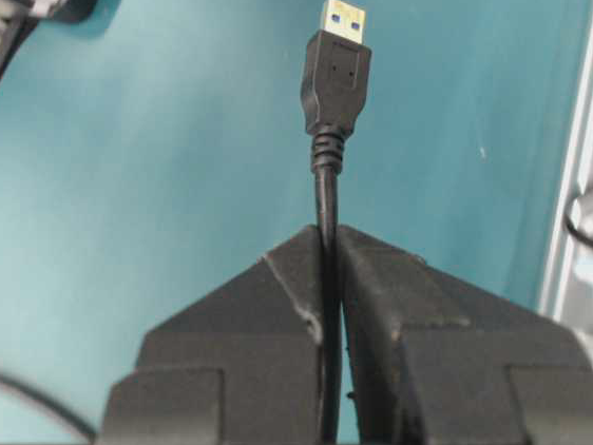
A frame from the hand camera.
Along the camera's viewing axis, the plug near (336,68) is 16.4 cm out.
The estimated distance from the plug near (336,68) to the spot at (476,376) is 10.6 cm.
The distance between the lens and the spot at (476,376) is 7.3 cm.
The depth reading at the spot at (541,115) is 25.6 cm.
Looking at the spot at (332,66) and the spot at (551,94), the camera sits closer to the spot at (332,66).
